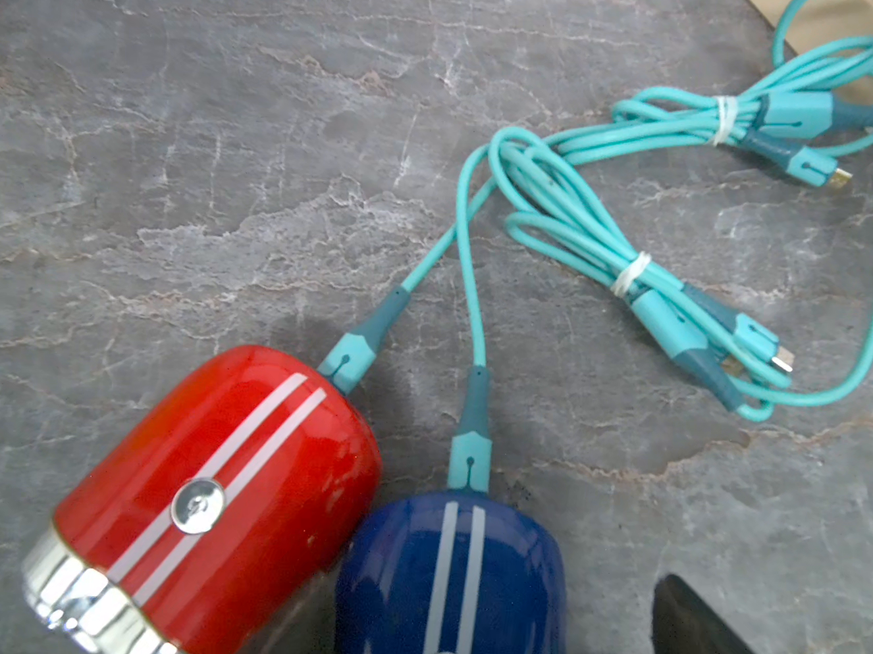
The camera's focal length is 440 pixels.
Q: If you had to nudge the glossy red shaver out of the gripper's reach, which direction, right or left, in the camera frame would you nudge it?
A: Left
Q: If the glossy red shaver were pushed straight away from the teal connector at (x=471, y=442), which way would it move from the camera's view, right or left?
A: Left
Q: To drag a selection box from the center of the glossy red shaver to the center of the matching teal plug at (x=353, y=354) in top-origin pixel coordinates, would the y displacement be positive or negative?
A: Negative
